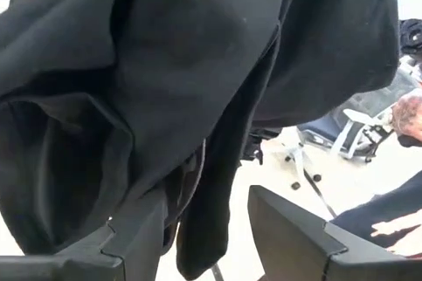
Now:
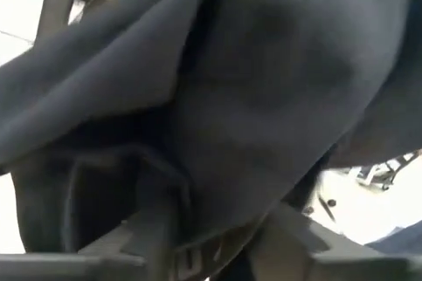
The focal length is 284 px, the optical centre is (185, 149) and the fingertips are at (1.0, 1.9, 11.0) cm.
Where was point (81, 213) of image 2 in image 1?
[53, 170]
